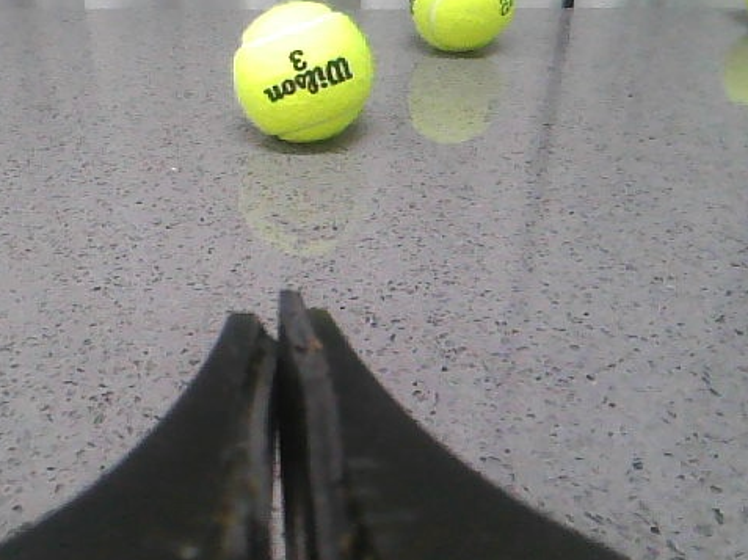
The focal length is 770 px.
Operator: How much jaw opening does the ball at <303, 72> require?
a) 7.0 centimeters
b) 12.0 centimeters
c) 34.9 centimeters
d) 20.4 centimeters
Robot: a)
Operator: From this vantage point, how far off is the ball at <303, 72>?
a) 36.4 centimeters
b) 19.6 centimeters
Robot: a)
